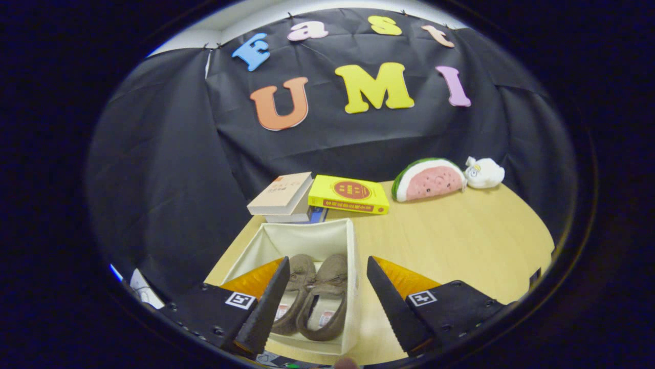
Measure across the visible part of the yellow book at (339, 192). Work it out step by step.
Actual span ≈ 26.6 cm
Edges: (310, 189), (387, 199)
Apparent span = √((387 - 310)² + (199 - 189)²) = 78 px
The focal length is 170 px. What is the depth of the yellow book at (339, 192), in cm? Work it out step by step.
Depth = focal length × actual span / apparent span = 170 × 26.6 / 78 = 58.0 cm
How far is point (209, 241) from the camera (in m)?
0.74
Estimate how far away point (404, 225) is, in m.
0.45
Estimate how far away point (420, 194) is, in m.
0.54
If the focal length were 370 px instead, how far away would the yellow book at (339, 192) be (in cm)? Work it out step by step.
Depth = focal length × actual span / apparent span = 370 × 26.6 / 78 = 126.2 cm
